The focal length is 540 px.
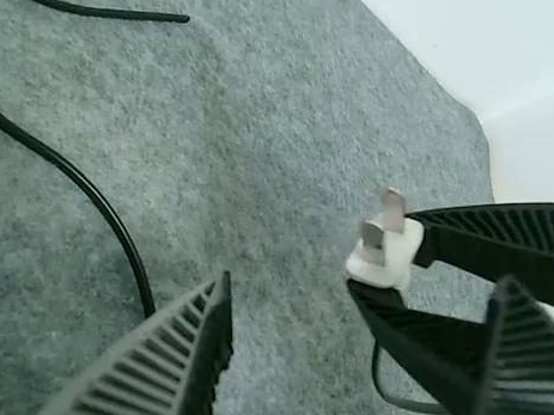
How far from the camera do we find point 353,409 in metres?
0.324

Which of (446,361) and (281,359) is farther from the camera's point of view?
(281,359)

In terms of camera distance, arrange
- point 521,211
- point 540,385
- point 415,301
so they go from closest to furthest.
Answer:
1. point 540,385
2. point 521,211
3. point 415,301

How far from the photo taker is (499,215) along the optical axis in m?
0.155

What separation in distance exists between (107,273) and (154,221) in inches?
1.38

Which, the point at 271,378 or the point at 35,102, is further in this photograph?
the point at 271,378

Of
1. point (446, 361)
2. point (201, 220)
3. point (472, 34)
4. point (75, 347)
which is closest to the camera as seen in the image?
point (446, 361)

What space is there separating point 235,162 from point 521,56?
485 mm

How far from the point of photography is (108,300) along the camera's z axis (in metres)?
0.215

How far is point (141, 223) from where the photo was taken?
237 millimetres

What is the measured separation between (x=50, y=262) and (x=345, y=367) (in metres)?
0.195

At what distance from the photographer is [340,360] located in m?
0.327

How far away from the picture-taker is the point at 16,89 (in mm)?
210

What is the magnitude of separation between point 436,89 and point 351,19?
19.5 cm

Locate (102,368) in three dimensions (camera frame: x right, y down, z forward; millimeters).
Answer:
(-29, 26, 90)

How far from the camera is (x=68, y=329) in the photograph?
19.9cm

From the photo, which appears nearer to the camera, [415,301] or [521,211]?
[521,211]

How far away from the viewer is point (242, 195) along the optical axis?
298 millimetres

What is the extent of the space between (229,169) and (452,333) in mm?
184

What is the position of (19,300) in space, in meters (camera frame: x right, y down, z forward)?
(-0.088, 0.032, 0.188)

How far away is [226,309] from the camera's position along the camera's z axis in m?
0.115

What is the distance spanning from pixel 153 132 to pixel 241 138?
0.216 feet

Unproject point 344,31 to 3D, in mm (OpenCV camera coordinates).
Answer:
(60, -157, 476)
